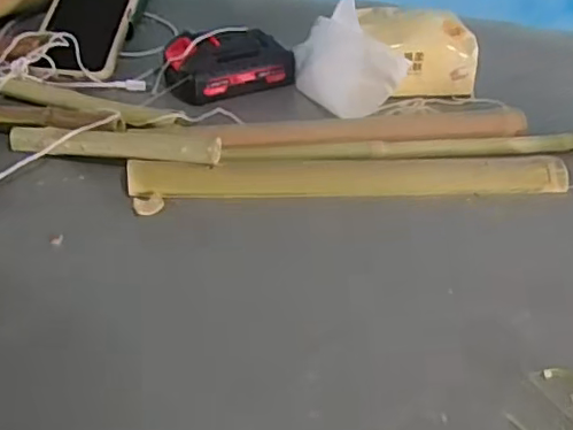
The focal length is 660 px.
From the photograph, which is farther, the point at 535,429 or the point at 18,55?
the point at 18,55

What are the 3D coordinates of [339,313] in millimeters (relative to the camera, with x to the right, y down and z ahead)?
(33, 60, 406)

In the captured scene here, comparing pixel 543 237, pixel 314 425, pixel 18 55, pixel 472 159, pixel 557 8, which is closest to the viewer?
pixel 314 425

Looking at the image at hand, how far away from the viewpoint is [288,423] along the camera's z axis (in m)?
0.34

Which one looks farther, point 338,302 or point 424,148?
point 424,148

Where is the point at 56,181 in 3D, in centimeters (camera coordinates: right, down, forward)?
(-17.2, -2.5, 49.9)

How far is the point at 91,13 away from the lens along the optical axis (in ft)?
2.17

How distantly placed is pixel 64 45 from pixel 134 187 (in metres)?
0.20

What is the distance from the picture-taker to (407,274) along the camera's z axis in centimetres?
43.6

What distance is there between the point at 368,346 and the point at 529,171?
0.23 m

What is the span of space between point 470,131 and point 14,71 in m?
0.40

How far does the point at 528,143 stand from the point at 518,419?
0.891ft

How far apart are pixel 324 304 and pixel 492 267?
12.2 centimetres

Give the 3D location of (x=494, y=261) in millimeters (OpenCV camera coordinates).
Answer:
(143, 32, 450)

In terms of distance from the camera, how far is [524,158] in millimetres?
531

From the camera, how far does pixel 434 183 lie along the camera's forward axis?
1.684 ft

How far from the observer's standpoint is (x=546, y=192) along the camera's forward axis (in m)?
0.51

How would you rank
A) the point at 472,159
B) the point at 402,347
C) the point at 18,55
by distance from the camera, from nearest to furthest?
the point at 402,347 → the point at 472,159 → the point at 18,55

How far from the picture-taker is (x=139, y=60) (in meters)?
0.65

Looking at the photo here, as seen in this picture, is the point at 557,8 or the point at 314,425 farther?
the point at 557,8

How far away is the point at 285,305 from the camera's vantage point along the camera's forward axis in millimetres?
411

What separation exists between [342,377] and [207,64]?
0.33 m

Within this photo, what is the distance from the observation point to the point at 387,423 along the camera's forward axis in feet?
1.15
